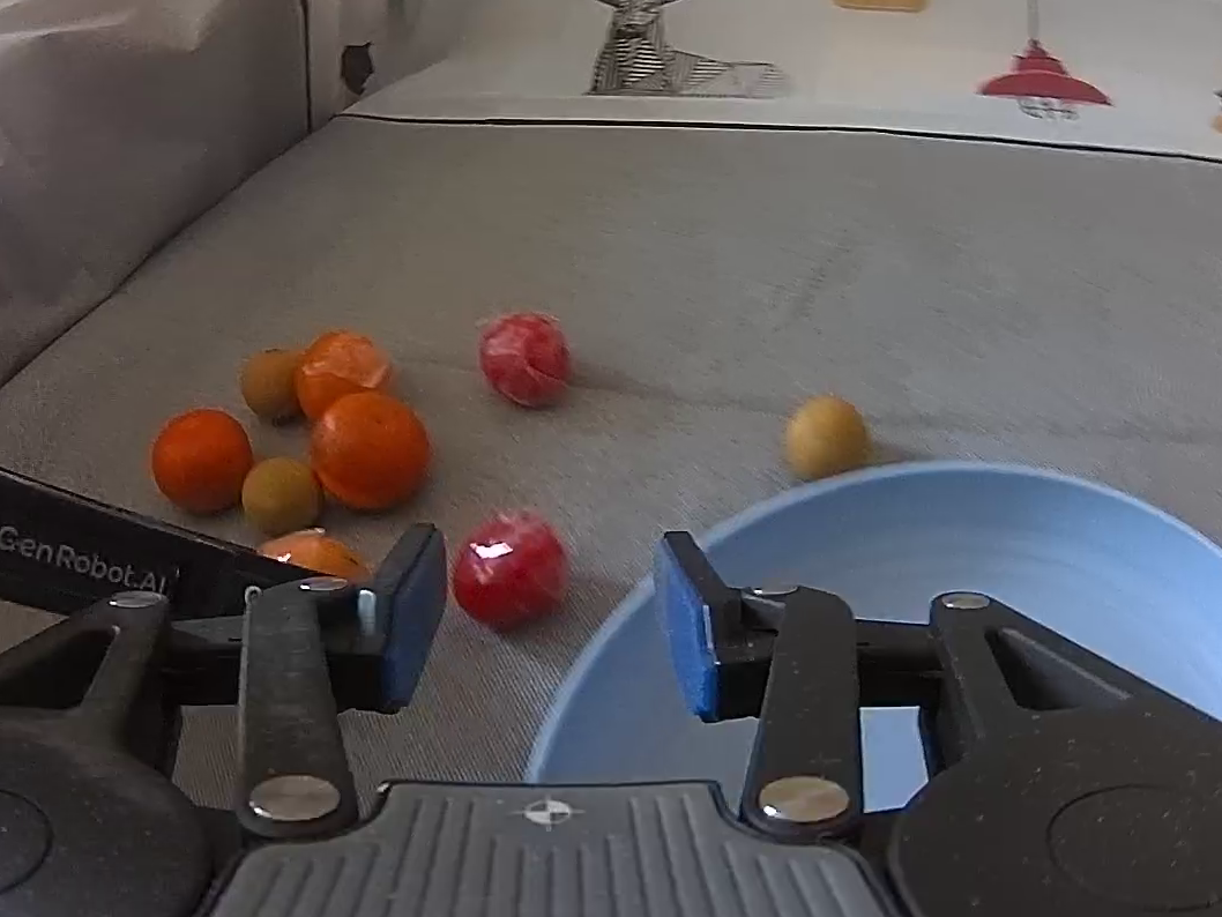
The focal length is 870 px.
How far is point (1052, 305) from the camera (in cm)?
29.5
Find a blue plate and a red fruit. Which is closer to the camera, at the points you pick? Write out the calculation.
Blue plate: at (1094, 563), depth ≈ 19.5 cm
Red fruit: at (511, 573), depth ≈ 22.5 cm
Depths: 19.5 < 22.5
Answer: blue plate
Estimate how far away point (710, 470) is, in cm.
27.0
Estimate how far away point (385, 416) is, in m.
0.27
